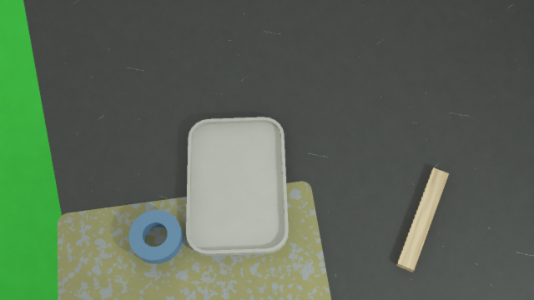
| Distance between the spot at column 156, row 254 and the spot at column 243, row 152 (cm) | 18.1 |
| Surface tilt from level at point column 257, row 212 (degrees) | 0 |
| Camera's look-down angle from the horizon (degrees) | 66 |
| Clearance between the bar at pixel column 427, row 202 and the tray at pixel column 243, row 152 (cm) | 14.2 |
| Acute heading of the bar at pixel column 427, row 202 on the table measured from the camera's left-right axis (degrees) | 66 |
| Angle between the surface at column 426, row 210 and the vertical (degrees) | 90 |
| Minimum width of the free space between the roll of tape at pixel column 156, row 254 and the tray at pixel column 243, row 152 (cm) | 0.5 |
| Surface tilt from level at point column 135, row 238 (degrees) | 0 |
